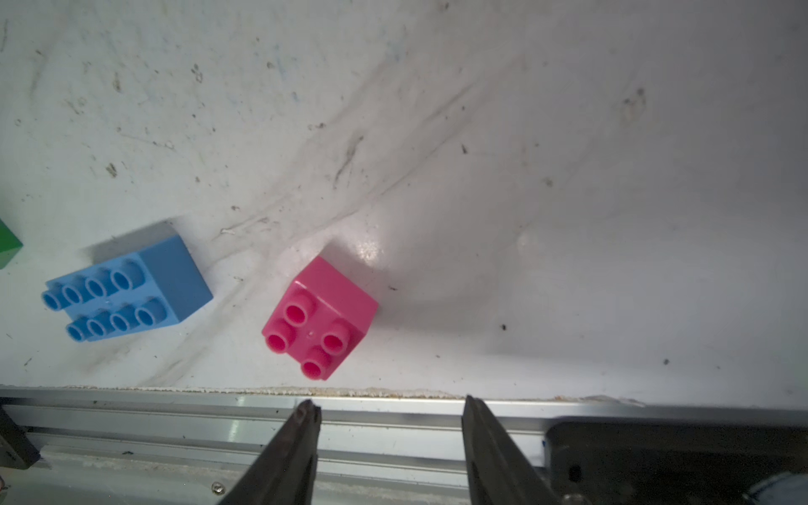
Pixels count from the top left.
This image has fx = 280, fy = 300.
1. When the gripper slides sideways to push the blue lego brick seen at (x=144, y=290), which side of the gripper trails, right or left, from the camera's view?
right
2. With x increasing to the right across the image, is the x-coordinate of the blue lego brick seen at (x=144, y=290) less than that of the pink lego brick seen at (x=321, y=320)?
yes
